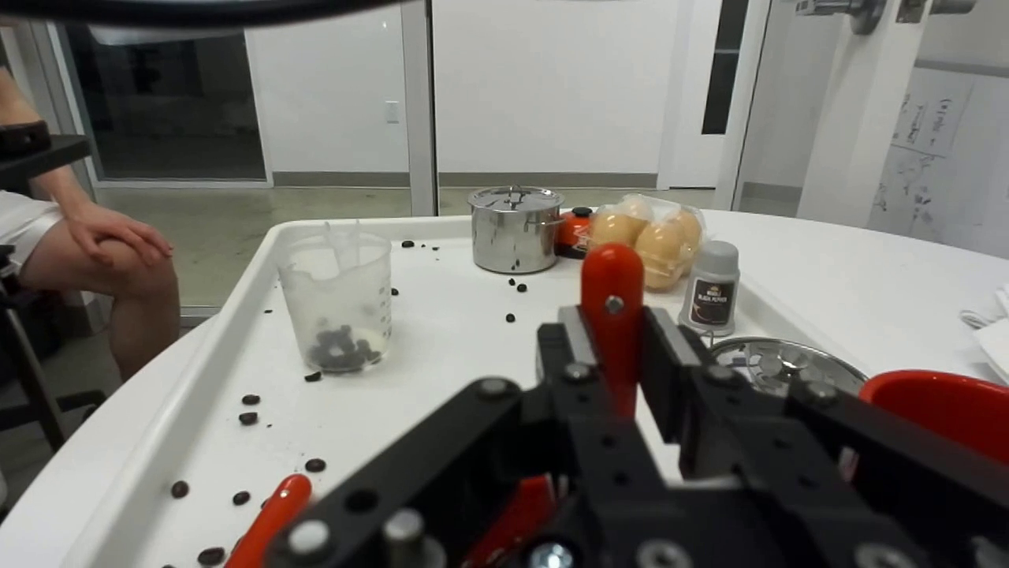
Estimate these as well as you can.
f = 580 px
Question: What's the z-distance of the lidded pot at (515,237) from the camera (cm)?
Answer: ~55.1 cm

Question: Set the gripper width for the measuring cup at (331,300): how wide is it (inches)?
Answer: ~2.8 in

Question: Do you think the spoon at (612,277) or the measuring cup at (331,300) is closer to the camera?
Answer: the spoon

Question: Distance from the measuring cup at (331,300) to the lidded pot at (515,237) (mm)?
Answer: ~217 mm

